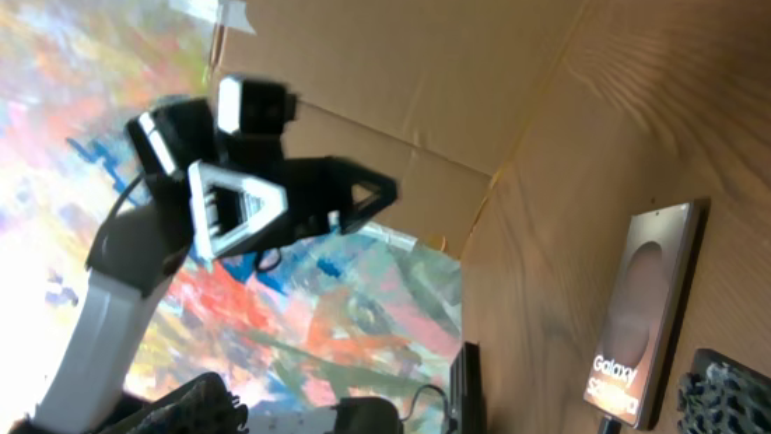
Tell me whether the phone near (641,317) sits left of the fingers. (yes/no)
no
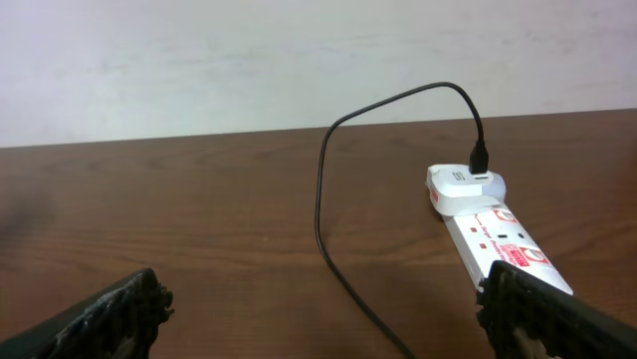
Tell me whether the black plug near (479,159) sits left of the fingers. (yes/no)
no
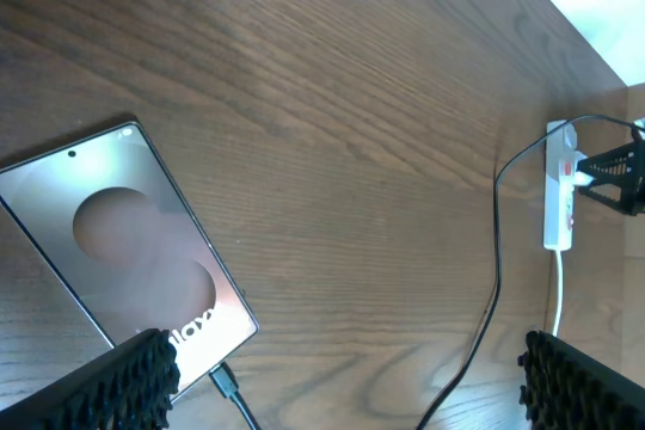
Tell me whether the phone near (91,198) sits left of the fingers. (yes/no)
yes
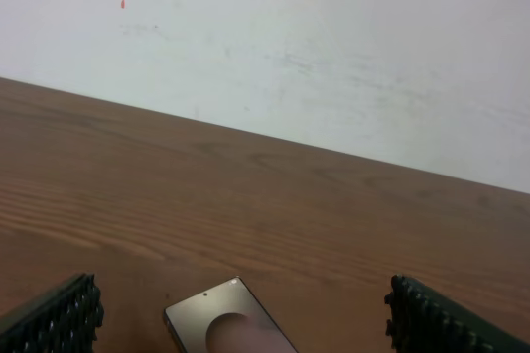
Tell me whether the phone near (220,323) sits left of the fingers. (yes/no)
yes
